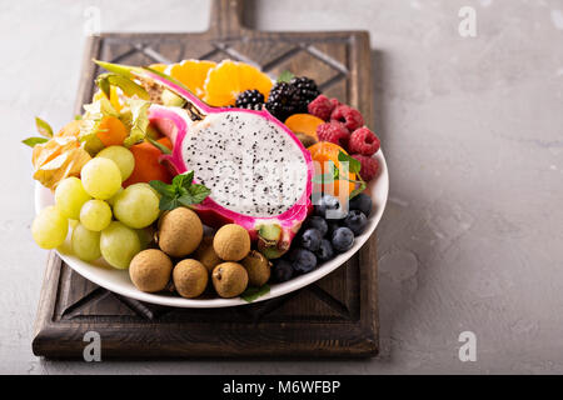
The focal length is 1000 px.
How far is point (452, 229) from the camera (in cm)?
72.2
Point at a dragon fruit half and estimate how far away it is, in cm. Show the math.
Location: (233, 161)
Endpoints: (98, 61), (300, 224)
Apparent size = sqrt((300 - 98)^2 + (224 - 61)^2) = 260 px
Actual size: about 17.4 cm
Depth = focal length * actual size / apparent size = 1000 * 17.4 / 260 = 66.9 cm
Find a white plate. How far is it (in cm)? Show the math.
Location: (178, 301)
Endpoints: (70, 266), (373, 231)
Apparent size = sqrt((373 - 70)^2 + (266 - 231)^2) = 305 px
Actual size: about 19.2 cm
Depth = focal length * actual size / apparent size = 1000 * 19.2 / 305 = 63.0 cm
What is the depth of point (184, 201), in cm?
63.0
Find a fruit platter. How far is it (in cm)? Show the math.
Location: (205, 183)
Endpoints: (35, 185), (388, 183)
Apparent size = sqrt((388 - 35)^2 + (185 - 183)^2) = 353 px
Actual size: about 22.9 cm
Depth = focal length * actual size / apparent size = 1000 * 22.9 / 353 = 64.9 cm
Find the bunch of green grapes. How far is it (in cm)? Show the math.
Location: (100, 211)
Endpoints: (43, 248), (147, 184)
Apparent size = sqrt((147 - 43)^2 + (248 - 184)^2) = 122 px
Actual size: about 7.6 cm
Depth = focal length * actual size / apparent size = 1000 * 7.6 / 122 = 62.3 cm
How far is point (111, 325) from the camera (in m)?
0.642
